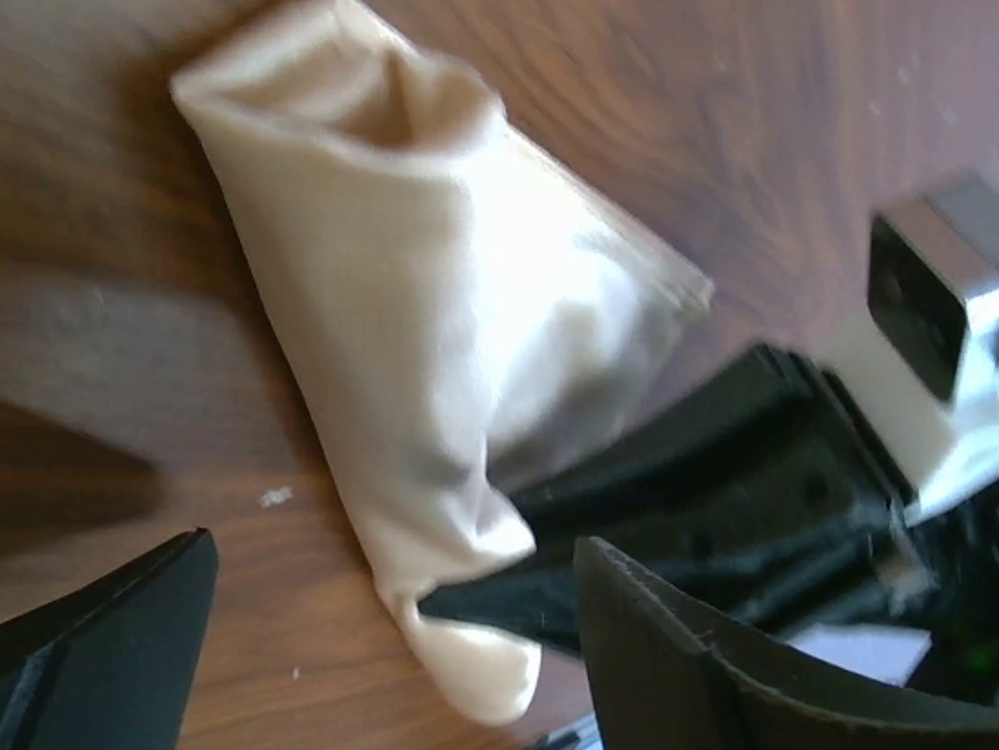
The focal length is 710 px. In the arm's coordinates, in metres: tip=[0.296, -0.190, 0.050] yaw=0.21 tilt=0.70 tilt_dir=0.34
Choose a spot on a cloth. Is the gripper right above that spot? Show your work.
Cloth: pixel (477, 315)
Where the gripper would land: (289, 446)
Offset right in the picture ~ 0.025 m
Offset up in the picture ~ 0.045 m
Picture right, in the arm's axes = (cos(yaw), sin(yaw)) = (cos(0.21), sin(0.21)) = (0.978, 0.208)
Picture up, in the arm's axes = (-sin(yaw), cos(yaw)) = (-0.208, 0.978)
Move = offset right * picture right + offset up * picture up = 0.025 * (0.978, 0.208) + 0.045 * (-0.208, 0.978) = (0.015, 0.049) m
Target = tip + move = (0.296, -0.190) + (0.015, 0.049) = (0.311, -0.141) m
Length of the move = sqrt(0.015**2 + 0.049**2) = 0.051 m
Lined up (within 0.02 m)? 0.051 >= 0.02, so no
